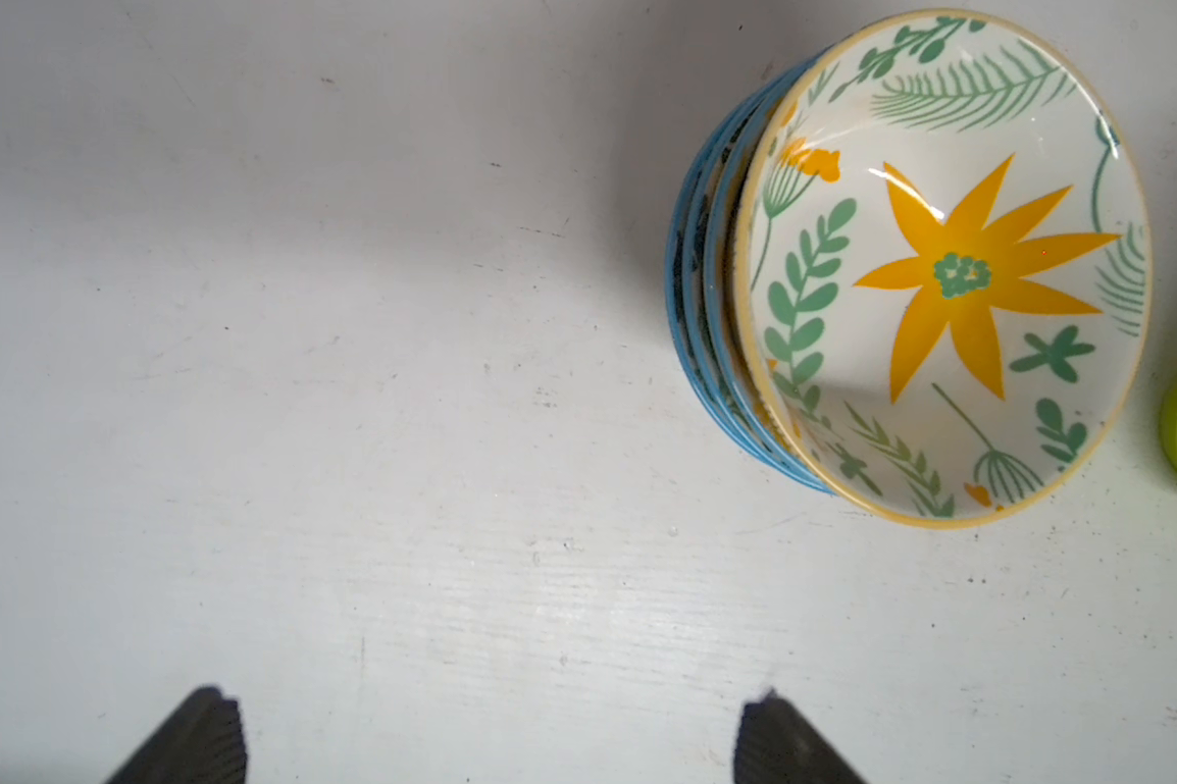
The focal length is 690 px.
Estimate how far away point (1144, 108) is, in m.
0.291
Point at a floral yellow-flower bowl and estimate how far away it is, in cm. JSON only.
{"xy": [939, 291], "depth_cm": 21.9}
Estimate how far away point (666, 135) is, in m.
0.255
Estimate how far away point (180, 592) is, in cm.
23.3
